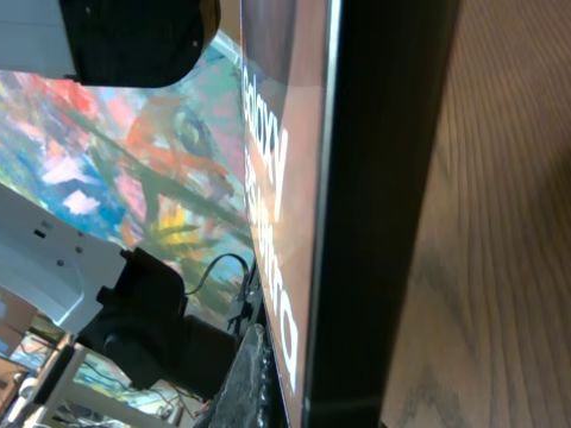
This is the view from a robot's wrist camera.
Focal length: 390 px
Input: how far is point (559, 33) from point (564, 104) in real life
Answer in cm.
Output: ~8.6 centimetres.
Input: Which has more distance from the camera: point (111, 156) or point (259, 352)?
Output: Point (111, 156).
Input: How far is point (259, 352) to point (256, 376)? Answer in cm.
Output: ~0.9 centimetres.
Input: What's the distance from my viewpoint to point (564, 104)? Answer in cm.
Output: ~27.0 centimetres.
Input: How far apart are point (111, 156) and point (19, 48) in real space, point to point? Answer in cm.
Output: ~97.5 centimetres.
Input: how much deeper in the frame is point (14, 224) than point (19, 48)
Answer in cm.
Output: ~9.6 centimetres.
Input: Depth reading at point (559, 33)? Answer in cm.
Output: ~31.4 centimetres.
Input: Distance from camera to point (256, 376): does it exceed 16 centimetres? Yes or no?
Output: No.
